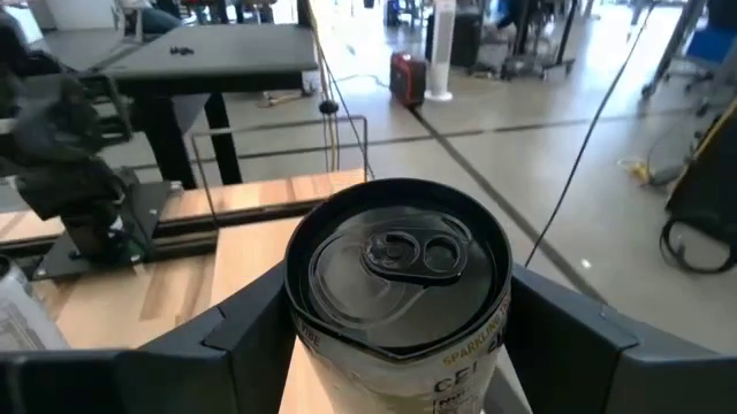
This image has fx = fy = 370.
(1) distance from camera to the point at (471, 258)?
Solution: 9.1 centimeters
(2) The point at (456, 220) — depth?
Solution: 10.1 centimeters
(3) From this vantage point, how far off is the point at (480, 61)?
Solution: 439.9 centimeters
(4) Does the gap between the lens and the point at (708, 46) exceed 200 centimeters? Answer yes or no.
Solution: yes
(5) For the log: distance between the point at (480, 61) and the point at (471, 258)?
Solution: 484.0 centimeters
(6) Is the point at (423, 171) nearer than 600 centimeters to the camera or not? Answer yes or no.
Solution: yes
